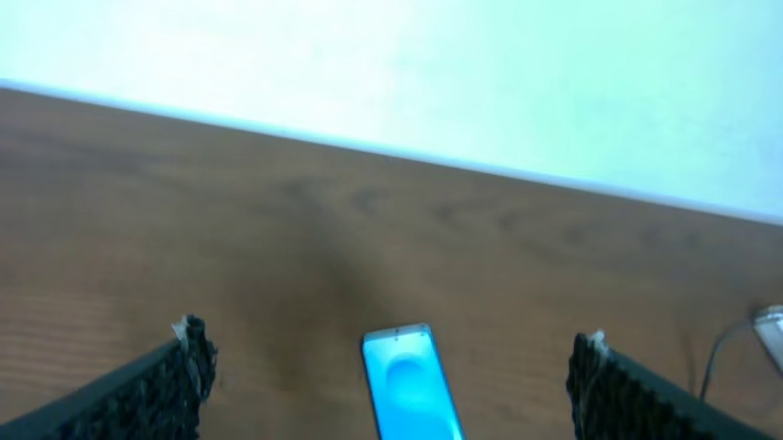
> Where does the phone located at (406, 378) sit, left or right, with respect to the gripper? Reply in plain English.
In this image, the phone located at (406, 378) sits on the gripper's right.
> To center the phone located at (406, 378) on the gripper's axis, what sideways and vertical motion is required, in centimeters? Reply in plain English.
Aligning the claw with the phone located at (406, 378) in the gripper frame takes 1.2 centimeters to the right and 22.9 centimeters down.
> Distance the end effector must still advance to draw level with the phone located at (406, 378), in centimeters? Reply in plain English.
The approach depth from the fingertips to the phone located at (406, 378) is about 20.2 centimeters.
